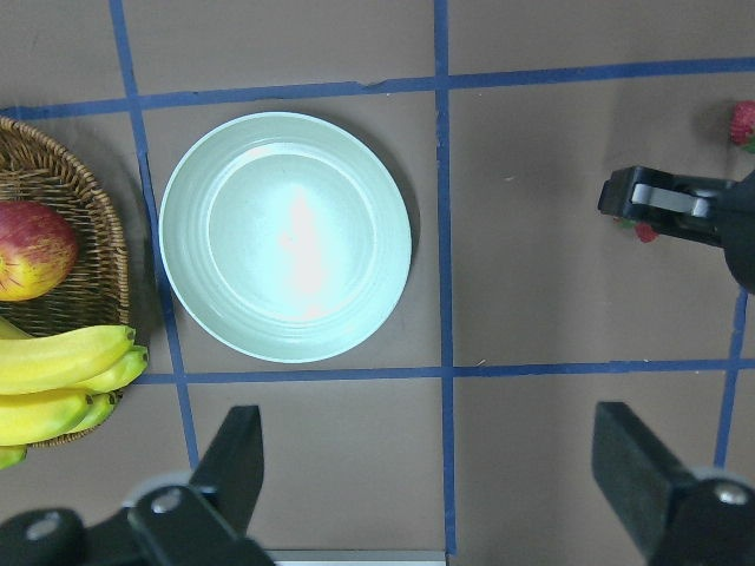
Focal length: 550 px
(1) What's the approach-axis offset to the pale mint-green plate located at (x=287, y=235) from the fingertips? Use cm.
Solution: about 29.1 centimetres
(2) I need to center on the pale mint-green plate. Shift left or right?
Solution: left
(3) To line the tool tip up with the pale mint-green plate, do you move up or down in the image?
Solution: up
